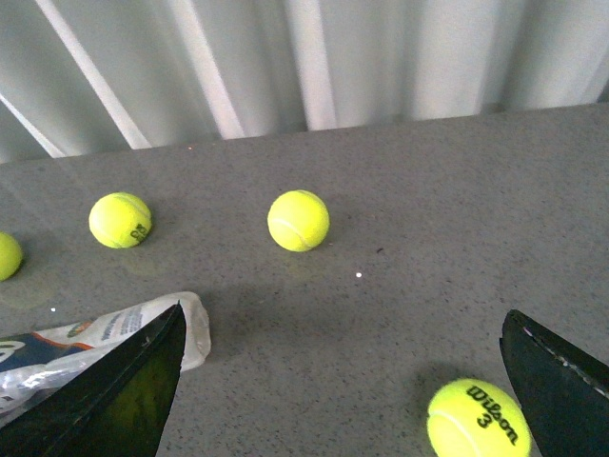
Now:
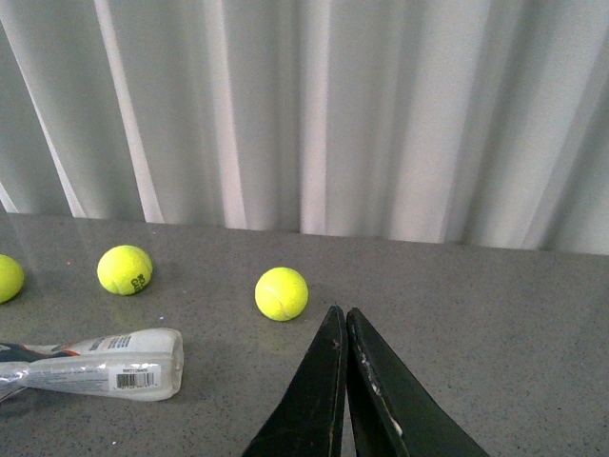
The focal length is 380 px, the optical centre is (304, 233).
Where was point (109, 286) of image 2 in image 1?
[109, 243]
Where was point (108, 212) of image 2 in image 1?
[87, 145]
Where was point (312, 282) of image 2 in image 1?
[331, 193]
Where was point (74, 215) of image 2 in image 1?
[52, 156]
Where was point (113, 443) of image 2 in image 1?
hidden
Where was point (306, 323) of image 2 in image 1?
[332, 246]
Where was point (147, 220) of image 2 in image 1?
[133, 146]
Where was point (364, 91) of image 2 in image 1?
out of view
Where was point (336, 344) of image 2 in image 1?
on the gripper
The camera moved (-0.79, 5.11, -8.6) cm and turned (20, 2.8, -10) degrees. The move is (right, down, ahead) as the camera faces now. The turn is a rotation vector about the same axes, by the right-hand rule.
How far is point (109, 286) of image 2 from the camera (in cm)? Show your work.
Match in image 1: (109, 243)
Lens distortion: small
With the camera's turn undone = (109, 243) rotated by (-20, -2.8, 10) degrees = (62, 344)
Shift in y = 344 - 286 = 58 px
Pixels from centre = 344 - 233 = 111 px
Depth = (focal length * move down - pixels from centre * move ahead) / shift = (380 * 5.11 - 111 * (-8.6)) / 58 = (1941.8 - (-954.6)) / 58 = 2896.4 / 58 = 49.9 cm
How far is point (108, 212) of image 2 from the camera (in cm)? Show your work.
Match in image 1: (87, 145)
Lens distortion: small
With the camera's turn undone = (87, 145) rotated by (-20, -2.8, 10) degrees = (77, 240)
Shift in x = 77 - 108 = -31 px
Pixels from centre = 77 - 304 = -227 px
Depth = (focal length * move right - pixels from centre * move ahead) / shift = (380 * (-0.79) - (-227) * (-8.6)) / (-31) = (-300.2 - 1952.2) / (-31) = -2252.4 / (-31) = 72.7 cm
